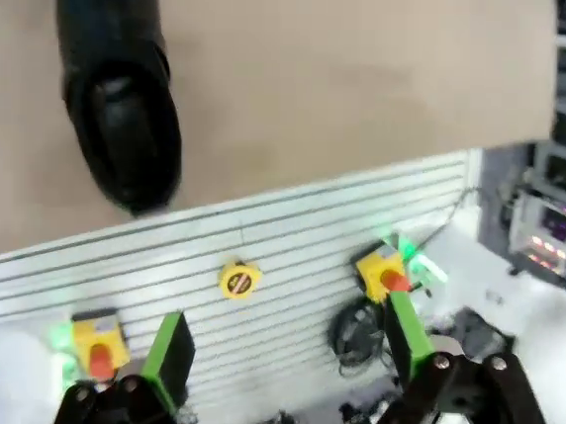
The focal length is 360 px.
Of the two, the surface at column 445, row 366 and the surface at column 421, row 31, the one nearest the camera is the surface at column 445, row 366.
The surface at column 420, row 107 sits 415 mm from the camera.
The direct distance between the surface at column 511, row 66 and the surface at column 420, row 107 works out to 221 mm.
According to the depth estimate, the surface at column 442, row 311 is 672 mm from the camera.
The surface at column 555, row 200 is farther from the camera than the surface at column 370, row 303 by 1450 mm.
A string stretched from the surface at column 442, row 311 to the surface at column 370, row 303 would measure 158 mm.
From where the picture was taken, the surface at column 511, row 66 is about 459 mm away.
